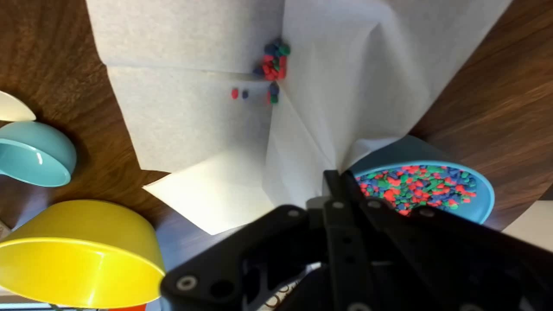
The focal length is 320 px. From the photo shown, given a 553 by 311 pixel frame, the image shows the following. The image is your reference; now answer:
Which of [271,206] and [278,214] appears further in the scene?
[271,206]

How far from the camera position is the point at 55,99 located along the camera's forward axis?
0.246 m

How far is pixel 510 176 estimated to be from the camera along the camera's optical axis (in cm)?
34.9

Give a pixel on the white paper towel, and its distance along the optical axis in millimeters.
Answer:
(185, 112), 261 millimeters

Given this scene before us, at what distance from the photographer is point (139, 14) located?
0.661 feet

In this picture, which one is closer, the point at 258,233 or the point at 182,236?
the point at 258,233

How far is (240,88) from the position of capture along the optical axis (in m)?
0.247

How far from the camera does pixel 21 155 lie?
261mm

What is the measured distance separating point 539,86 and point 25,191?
1.604ft

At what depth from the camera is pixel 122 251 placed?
0.296 m

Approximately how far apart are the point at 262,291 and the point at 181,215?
11.51 inches

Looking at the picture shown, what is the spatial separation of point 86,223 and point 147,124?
121mm

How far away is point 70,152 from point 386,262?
10.40 inches

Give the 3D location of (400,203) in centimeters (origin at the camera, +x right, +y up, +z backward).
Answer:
(12.6, -4.9, -32.7)

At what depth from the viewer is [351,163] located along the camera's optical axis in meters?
0.161

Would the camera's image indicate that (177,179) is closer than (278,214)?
No

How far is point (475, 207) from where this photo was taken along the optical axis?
0.287m

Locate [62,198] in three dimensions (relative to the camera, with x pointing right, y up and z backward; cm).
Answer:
(-23.1, -4.5, -34.0)

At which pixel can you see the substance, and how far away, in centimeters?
[274,65], 22.7 centimeters
